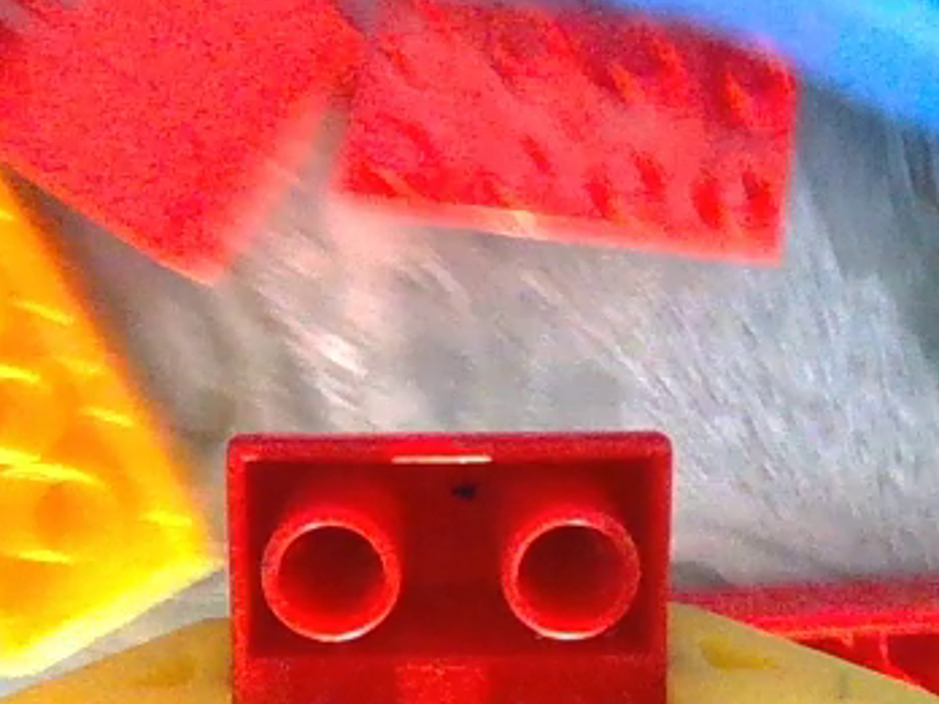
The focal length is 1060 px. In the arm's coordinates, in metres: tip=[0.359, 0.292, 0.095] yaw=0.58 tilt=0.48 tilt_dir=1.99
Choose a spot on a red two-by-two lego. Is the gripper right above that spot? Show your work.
Red two-by-two lego: at (449, 659)
Where the gripper would land: (444, 669)
Error right in the picture ~ -0.001 m
Error up in the picture ~ 0.009 m
Picture right, in the arm's axes = (cos(yaw), sin(yaw)) = (cos(0.58), sin(0.58)) = (0.836, 0.548)
Picture up, in the arm's axes = (-sin(yaw), cos(yaw)) = (-0.548, 0.836)
Move = error right * picture right + error up * picture up = -0.001 * (0.836, 0.548) + 0.009 * (-0.548, 0.836) = (-0.006, 0.007) m
New position = tip + move = (0.359, 0.292) + (-0.006, 0.007) = (0.353, 0.299) m
Length of the move = sqrt((-0.006)**2 + 0.007**2) = 0.009 m
Lined up (within 0.02 m)? 0.009 < 0.02, so yes
